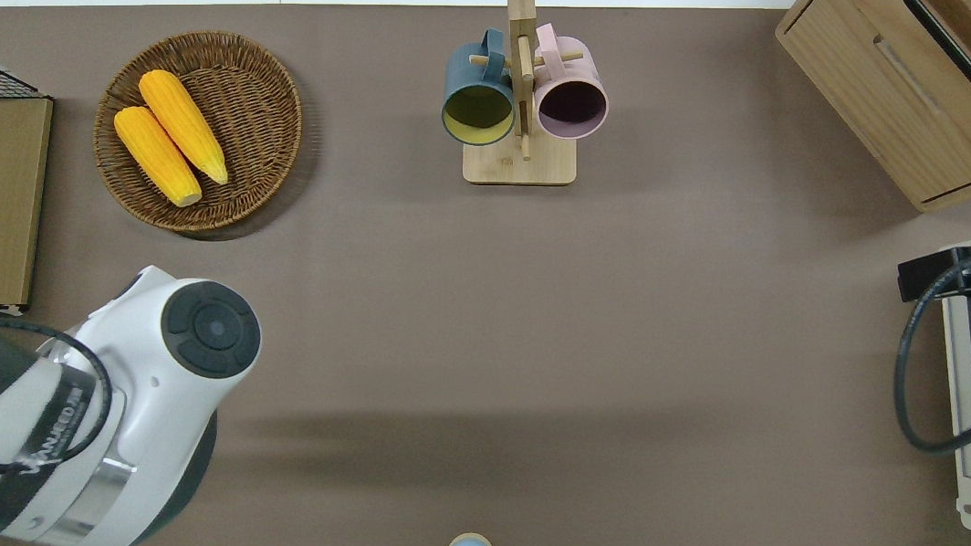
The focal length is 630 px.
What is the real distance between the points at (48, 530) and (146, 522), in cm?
4.8
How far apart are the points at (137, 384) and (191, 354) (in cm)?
4.1
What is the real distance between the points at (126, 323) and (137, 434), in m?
0.072
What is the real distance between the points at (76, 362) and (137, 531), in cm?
14.0
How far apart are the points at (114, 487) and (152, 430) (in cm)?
3.6
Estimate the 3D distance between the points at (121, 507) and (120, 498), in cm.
0.5
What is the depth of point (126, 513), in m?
0.384
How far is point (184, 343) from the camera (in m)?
0.400
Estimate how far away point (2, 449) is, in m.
0.343
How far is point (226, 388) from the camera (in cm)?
42.0
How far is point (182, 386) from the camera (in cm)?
39.8
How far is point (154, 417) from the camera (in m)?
0.392
